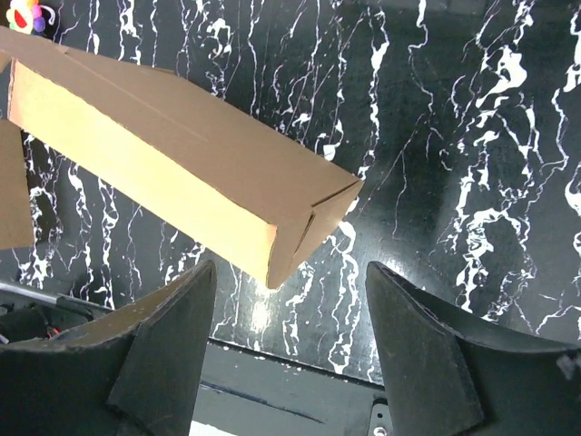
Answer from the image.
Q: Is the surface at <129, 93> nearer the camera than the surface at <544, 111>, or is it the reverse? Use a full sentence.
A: Of the surface at <129, 93> and the surface at <544, 111>, the lower depth value goes to the surface at <129, 93>.
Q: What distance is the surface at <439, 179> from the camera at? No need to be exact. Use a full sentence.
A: The camera's distance to the surface at <439, 179> comes out to 14 in.
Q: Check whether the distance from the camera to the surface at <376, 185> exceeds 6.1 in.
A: Yes
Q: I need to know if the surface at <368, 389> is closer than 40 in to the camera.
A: Yes
